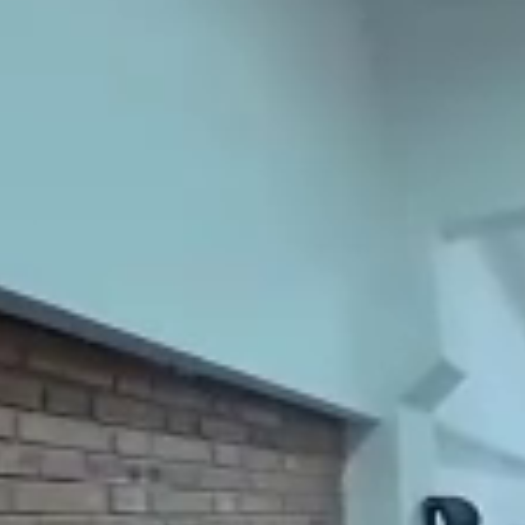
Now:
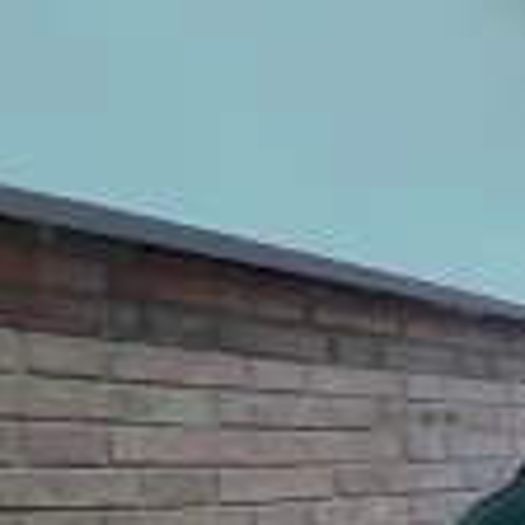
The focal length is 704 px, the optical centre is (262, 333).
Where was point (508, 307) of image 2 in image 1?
[218, 370]
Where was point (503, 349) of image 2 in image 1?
[210, 410]
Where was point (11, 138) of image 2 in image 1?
out of view
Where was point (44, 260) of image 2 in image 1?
out of view
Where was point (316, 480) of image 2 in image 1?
out of view
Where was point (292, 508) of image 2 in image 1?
out of view
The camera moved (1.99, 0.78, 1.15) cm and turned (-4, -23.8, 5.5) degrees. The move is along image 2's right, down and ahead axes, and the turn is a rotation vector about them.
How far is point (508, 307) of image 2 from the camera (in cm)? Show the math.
In image 1: (218, 370)
Lens distortion: too large to triangulate
Estimated depth ≈ 140.0 cm
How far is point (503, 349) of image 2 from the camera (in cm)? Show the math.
In image 1: (210, 410)
Lens distortion: too large to triangulate
Estimated depth ≈ 152.3 cm
